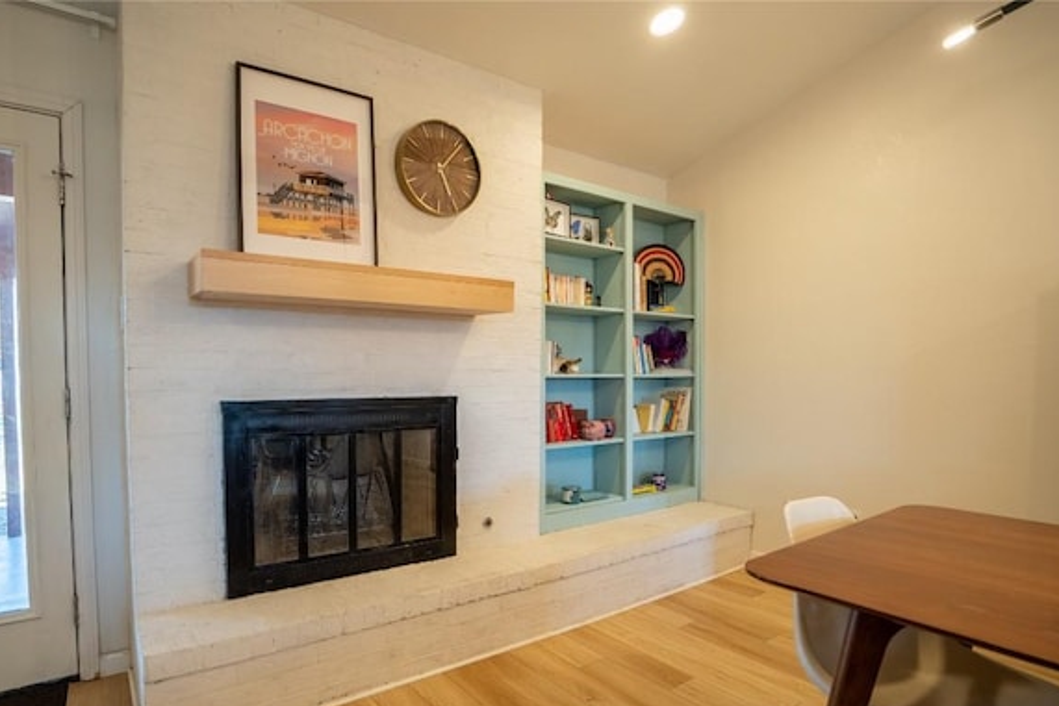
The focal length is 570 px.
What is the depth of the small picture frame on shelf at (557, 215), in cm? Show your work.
Edge pixels: (557, 200), (557, 235)
True size ≈ 19.5 cm
Size in pixels = 235 - 200 = 35 px
Distance = focal length · true size / size in pixels = 570 · 19.5 / 35 = 317.6 cm
